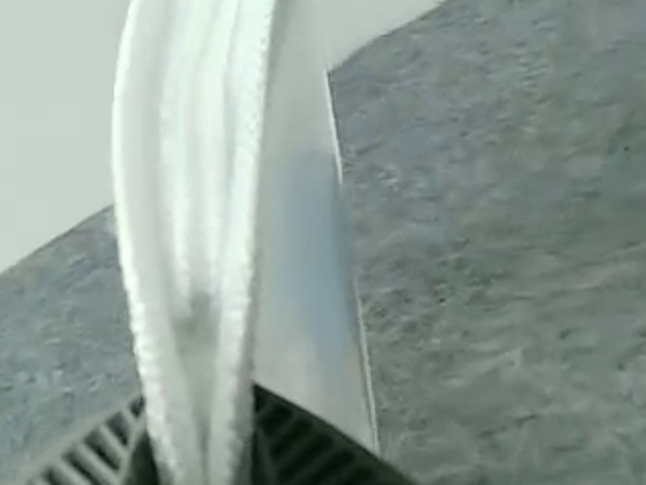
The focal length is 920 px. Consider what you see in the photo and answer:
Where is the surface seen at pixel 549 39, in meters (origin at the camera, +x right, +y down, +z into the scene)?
(0.102, -0.091, 0.421)

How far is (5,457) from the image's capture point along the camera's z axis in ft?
1.107

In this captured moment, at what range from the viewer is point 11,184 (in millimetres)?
433

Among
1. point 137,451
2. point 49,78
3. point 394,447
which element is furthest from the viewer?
point 49,78

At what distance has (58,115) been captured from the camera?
0.434 metres

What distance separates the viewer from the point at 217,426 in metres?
0.117

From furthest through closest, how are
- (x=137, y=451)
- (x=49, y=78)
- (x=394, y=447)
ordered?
(x=49, y=78) → (x=394, y=447) → (x=137, y=451)

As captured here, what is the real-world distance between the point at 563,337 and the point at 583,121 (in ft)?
0.360

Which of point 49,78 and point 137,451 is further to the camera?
point 49,78

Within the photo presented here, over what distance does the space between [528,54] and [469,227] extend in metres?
0.111

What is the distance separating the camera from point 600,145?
1.182 ft

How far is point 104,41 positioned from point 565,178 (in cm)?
22.4

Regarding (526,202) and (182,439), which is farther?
(526,202)

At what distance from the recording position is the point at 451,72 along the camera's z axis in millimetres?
426

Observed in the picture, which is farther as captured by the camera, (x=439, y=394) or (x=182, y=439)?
(x=439, y=394)

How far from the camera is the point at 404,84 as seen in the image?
1.413ft

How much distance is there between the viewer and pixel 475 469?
0.909ft

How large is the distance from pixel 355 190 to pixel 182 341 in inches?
10.57

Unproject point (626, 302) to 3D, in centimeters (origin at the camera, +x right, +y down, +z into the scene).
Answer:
(9.8, 1.9, 30.4)

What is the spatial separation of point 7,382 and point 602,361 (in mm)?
228

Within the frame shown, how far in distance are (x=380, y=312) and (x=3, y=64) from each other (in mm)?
216

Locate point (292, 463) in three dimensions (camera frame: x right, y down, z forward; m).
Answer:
(-0.004, 0.027, 0.110)

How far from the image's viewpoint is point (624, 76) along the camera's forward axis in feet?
1.265
